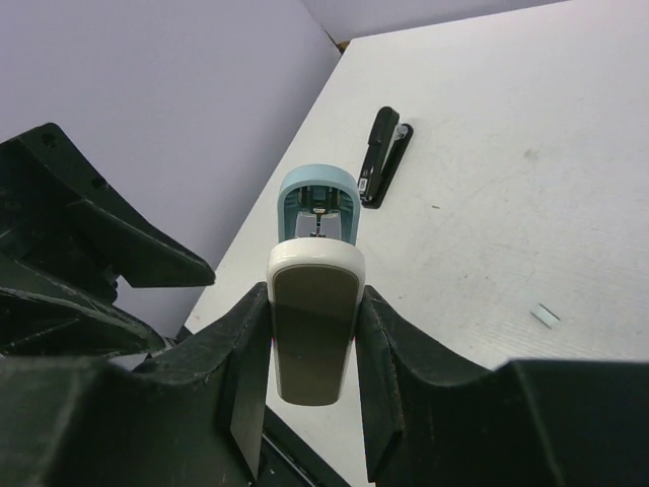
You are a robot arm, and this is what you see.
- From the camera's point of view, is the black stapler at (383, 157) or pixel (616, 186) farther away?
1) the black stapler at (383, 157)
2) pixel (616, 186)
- 1
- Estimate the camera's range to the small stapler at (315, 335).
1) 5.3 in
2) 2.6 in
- 1
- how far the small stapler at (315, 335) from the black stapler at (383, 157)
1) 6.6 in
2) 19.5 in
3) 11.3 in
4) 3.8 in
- 2
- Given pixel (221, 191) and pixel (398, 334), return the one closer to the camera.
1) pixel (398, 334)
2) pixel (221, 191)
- 1
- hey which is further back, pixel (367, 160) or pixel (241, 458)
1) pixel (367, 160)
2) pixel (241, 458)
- 1
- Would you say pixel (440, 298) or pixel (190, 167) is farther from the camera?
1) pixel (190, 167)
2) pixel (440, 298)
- 1
